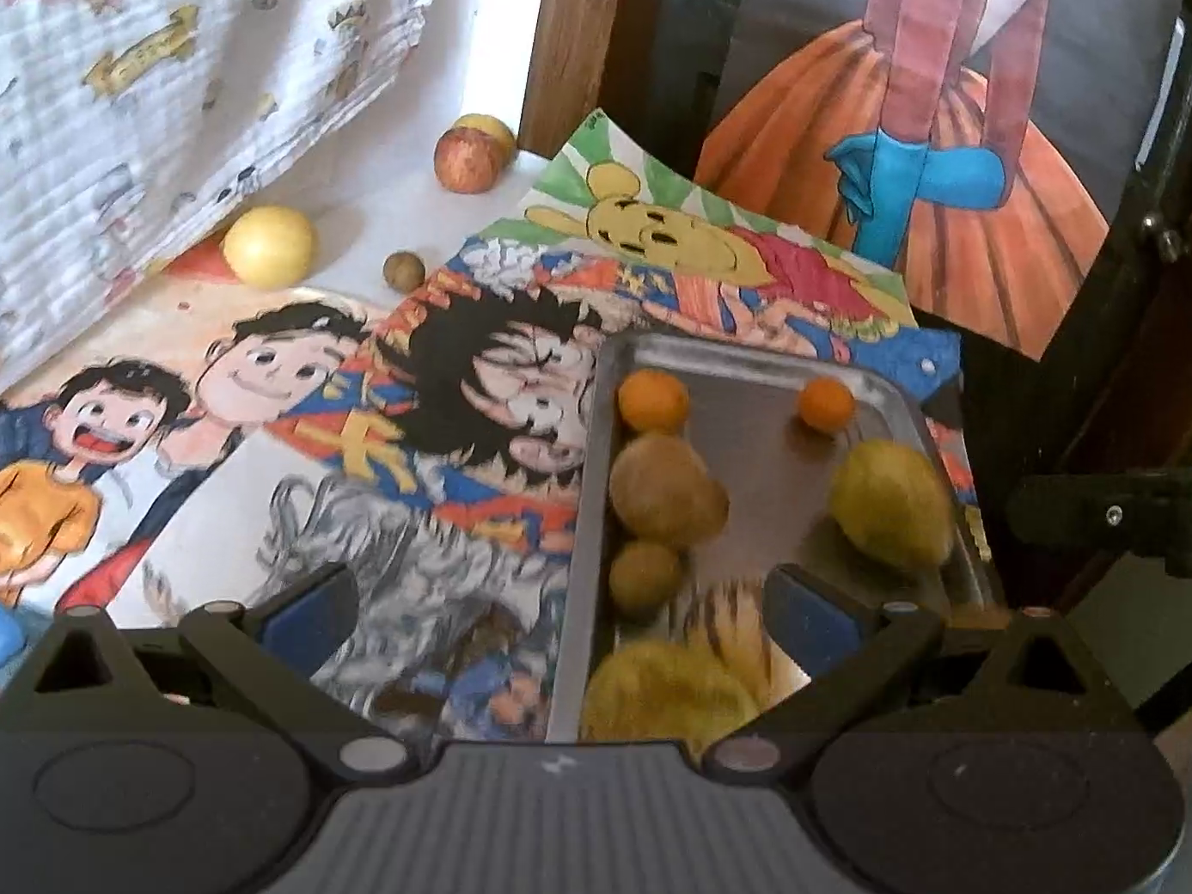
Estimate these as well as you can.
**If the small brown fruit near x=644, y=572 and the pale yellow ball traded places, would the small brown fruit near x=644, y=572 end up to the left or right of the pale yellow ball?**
left

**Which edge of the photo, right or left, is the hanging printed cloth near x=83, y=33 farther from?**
right

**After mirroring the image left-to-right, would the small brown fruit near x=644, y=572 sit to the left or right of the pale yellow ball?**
left

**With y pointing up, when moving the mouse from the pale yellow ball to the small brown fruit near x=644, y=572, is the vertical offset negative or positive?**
negative

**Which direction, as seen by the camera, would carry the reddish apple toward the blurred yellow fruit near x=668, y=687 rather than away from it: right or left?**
right

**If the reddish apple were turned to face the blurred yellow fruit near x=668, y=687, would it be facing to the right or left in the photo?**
right

